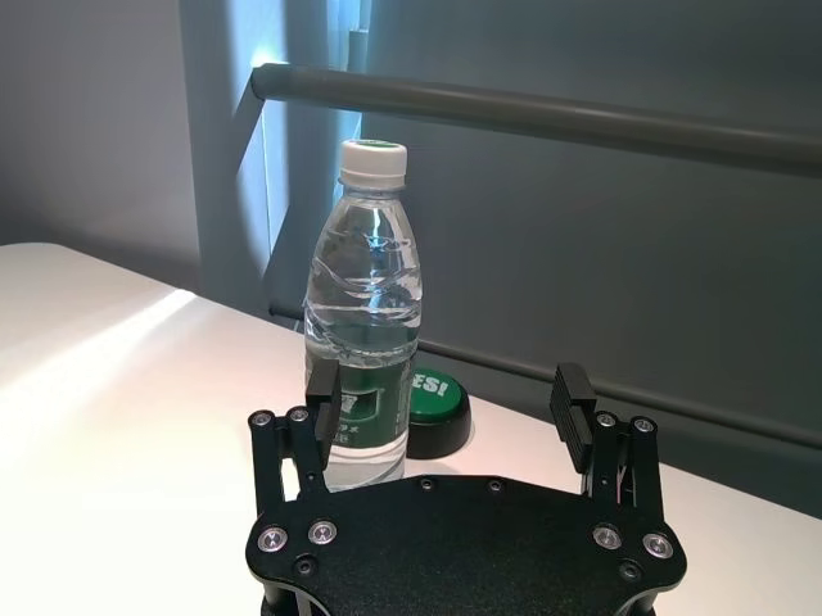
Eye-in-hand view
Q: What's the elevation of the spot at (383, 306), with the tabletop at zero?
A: 15.8 centimetres
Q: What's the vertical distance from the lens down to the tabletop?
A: 25.5 centimetres
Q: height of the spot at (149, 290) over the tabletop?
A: 0.0 centimetres
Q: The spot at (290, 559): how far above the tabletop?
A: 17.0 centimetres
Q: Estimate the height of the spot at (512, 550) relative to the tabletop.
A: 17.4 centimetres
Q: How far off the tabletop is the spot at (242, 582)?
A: 0.0 centimetres
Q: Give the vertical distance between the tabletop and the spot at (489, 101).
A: 23.6 centimetres
